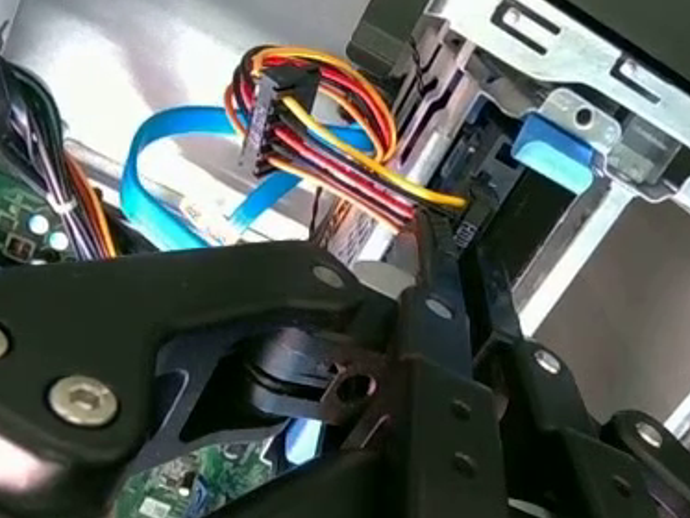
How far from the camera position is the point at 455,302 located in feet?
0.422

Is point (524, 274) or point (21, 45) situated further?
point (21, 45)

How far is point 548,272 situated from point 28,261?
0.746ft

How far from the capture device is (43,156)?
0.775 ft

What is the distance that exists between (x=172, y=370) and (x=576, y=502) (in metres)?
0.054

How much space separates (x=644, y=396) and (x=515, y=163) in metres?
0.099

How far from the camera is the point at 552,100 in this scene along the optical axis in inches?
5.65

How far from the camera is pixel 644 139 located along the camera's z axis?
0.147 metres

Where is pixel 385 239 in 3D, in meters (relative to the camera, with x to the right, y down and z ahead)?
(0.010, -0.005, 0.181)

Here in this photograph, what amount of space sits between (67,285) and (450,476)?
0.050 meters

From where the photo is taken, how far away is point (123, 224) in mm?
264

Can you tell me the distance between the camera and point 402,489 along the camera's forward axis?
78 mm

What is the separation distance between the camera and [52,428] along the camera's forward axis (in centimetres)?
6.9

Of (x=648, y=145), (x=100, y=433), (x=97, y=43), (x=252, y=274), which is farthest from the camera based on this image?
(x=97, y=43)

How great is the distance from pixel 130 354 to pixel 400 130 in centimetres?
15.1

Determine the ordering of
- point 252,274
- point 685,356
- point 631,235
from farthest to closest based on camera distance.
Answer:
point 631,235
point 685,356
point 252,274

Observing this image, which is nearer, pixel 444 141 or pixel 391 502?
pixel 391 502

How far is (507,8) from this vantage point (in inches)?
5.05

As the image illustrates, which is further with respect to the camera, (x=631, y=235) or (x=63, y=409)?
(x=631, y=235)

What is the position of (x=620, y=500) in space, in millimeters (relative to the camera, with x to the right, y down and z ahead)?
(35, 30, 88)

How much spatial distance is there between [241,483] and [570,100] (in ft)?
0.893

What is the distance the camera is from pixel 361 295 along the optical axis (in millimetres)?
120

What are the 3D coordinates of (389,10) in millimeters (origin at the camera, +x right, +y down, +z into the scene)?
(8, -43, 129)
